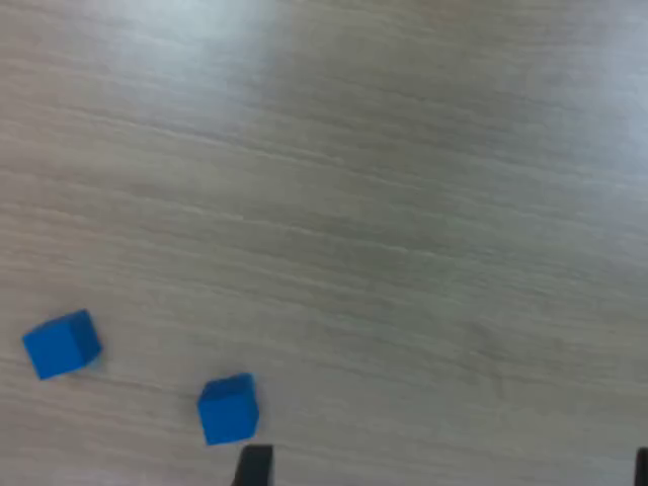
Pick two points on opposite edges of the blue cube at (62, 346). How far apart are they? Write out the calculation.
Real span ≈ 2.8 cm
Edge pixels: (53, 320), (71, 371)
Span in pixels = √((71 - 53)² + (371 - 320)²) = 54 px
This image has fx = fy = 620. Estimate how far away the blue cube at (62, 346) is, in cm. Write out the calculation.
Distance from the camera = focal length × real span / span in pixels = 620 × 2.8 / 54 = 32.1 cm
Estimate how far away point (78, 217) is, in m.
0.331
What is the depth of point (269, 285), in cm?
33.7
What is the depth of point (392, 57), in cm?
31.5
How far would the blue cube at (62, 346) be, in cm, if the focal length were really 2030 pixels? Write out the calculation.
Distance from the camera = focal length × real span / span in pixels = 2030 × 2.8 / 54 = 105.3 cm
